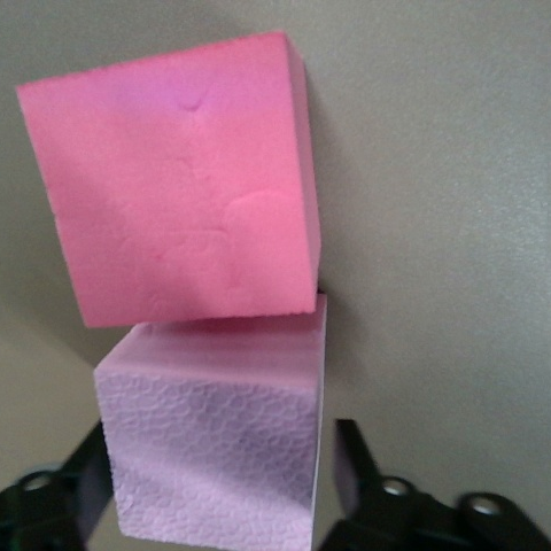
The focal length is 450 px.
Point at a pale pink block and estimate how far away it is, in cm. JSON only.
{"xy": [214, 449], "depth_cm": 11.6}
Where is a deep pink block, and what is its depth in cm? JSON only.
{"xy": [175, 185], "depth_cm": 9.5}
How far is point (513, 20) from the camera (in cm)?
12.5
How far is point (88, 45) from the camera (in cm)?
14.6
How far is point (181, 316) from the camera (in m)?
0.107
